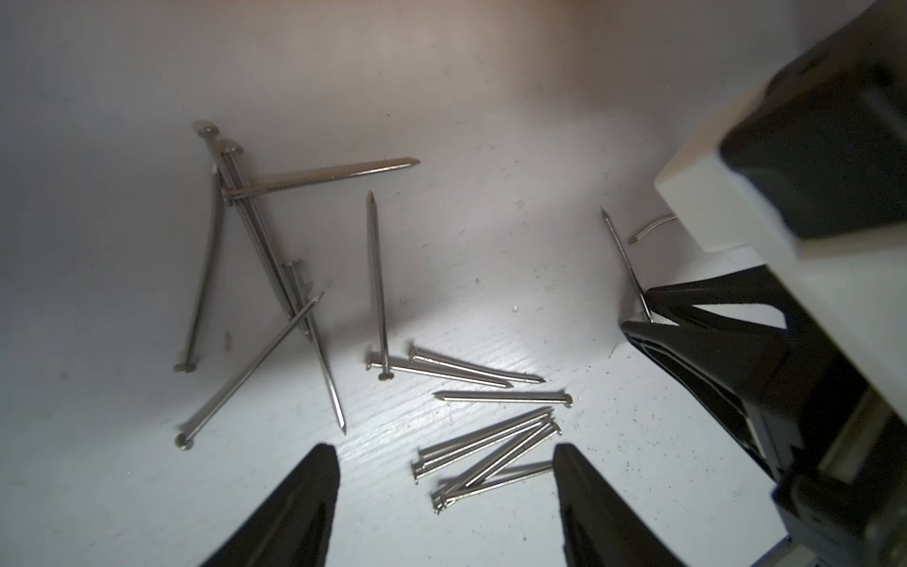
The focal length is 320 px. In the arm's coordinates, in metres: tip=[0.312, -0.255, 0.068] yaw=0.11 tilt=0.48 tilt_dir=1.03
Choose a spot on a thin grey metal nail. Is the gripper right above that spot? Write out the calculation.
Thin grey metal nail: pixel (420, 355)
Where the gripper would land: (413, 384)
Error right in the image ≈ 0.003 m
Error up in the image ≈ 0.014 m
Image right, in the arm's axes = (cos(yaw), sin(yaw)) = (cos(0.11), sin(0.11)) = (0.994, 0.110)
Image up, in the arm's axes = (-sin(yaw), cos(yaw)) = (-0.110, 0.994)
Move = error right × image right + error up × image up = 0.003 × (0.994, 0.110) + 0.014 × (-0.110, 0.994) = (0.001, 0.014) m
New position = tip + move = (0.312, -0.255) + (0.001, 0.014) = (0.313, -0.241) m
Length of the move = √(0.001² + 0.014²) = 0.014 m
Lined up (within 0.02 m)? 0.014 < 0.02, so yes
